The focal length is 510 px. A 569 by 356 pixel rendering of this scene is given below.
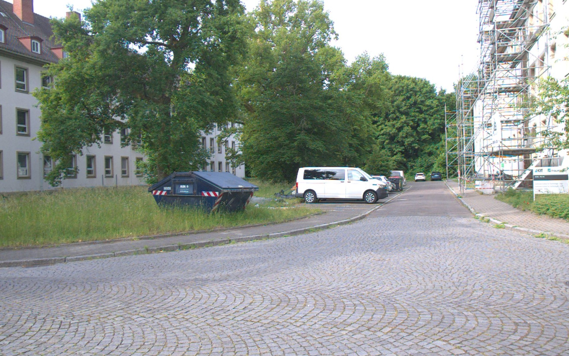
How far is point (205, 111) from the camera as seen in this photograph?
3225 cm

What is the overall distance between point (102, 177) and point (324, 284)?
50.8 meters

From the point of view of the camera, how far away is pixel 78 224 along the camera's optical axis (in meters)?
14.4

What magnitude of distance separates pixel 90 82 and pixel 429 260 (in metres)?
29.7

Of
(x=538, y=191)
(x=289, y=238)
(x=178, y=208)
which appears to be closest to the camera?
(x=289, y=238)

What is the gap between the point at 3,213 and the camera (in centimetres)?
1401

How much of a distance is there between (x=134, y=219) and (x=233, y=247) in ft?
13.5

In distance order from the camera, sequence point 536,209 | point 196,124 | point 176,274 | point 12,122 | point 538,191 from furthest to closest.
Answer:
point 12,122, point 196,124, point 538,191, point 536,209, point 176,274

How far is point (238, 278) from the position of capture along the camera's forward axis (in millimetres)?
7830

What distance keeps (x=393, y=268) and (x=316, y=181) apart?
20.8m

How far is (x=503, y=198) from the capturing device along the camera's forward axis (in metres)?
23.9

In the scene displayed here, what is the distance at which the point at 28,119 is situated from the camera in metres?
44.5

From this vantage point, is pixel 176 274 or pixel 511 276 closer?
pixel 511 276

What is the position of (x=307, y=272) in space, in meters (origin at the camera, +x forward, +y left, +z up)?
(8.04, -0.36, -1.41)

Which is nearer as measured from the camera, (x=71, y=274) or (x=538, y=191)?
(x=71, y=274)

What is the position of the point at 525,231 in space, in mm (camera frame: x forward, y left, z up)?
(13523, -6396, -1369)

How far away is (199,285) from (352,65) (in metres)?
48.5

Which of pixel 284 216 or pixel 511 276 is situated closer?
pixel 511 276

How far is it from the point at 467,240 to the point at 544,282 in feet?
15.6

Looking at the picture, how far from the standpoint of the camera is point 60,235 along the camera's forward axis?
44.5 feet

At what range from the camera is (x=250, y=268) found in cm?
860

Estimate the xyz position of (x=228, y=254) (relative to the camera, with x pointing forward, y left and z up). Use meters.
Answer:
(10.42, 1.12, -1.48)

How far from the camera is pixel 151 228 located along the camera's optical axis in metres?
14.6
